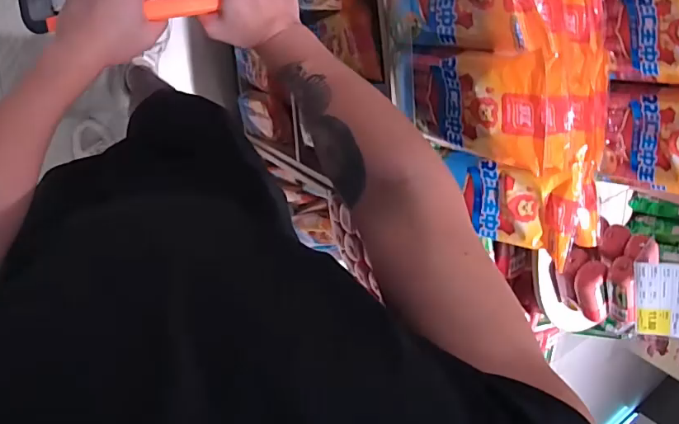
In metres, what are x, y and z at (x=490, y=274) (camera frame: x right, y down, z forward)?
(0.104, 0.044, 0.333)

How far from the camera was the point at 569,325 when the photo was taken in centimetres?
73.3

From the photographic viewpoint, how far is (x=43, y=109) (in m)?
0.360

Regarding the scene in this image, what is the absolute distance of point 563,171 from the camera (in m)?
0.569

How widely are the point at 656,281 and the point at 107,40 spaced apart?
69.7cm

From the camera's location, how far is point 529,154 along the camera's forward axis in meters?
0.529

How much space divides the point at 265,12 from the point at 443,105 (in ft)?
0.806

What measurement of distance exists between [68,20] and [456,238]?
0.387 meters

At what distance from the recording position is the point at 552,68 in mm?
511

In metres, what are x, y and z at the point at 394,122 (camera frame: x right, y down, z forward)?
(0.046, -0.070, 0.406)

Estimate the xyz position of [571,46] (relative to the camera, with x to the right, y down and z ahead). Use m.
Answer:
(0.280, -0.173, 0.523)

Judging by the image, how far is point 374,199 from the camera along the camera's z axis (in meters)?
0.380

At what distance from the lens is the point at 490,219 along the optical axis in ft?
2.191

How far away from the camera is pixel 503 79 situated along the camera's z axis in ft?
1.684

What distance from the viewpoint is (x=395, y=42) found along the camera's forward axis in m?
0.637
